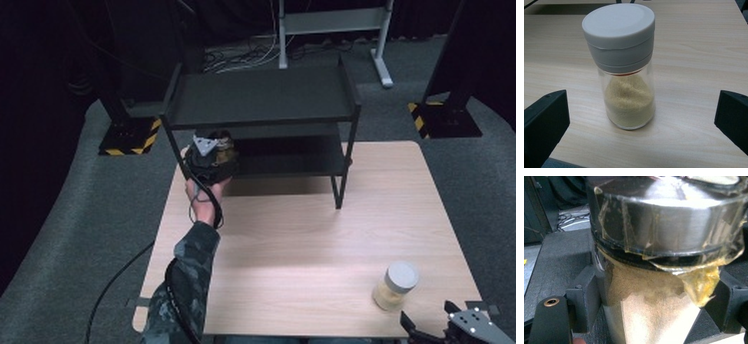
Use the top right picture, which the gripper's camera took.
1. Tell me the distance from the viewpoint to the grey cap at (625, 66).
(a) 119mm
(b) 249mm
a
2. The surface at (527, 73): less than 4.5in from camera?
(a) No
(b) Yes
a
